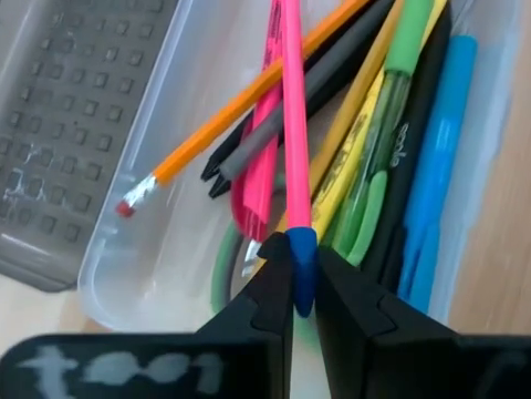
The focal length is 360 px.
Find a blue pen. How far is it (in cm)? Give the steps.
Location: (438, 153)
Edge pixels: (417, 168), (451, 175)
Apparent span = sqrt((451 - 417)^2 + (175 - 168)^2) = 35 px
Physical span: about 1.2 cm
Depth = focal length * physical span / apparent span = 360 * 1.2 / 35 = 12.3 cm
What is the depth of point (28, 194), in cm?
20.0
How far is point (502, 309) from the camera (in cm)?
14.0
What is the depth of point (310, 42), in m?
0.150
